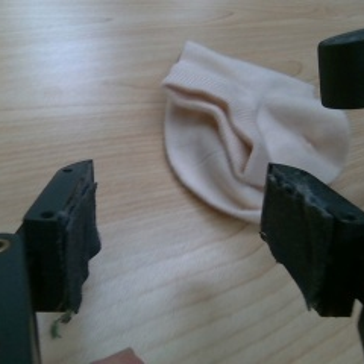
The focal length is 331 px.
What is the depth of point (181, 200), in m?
0.140
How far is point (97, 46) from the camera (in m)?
0.189
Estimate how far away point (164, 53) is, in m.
0.198
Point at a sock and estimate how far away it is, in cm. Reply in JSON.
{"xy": [251, 140], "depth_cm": 13.6}
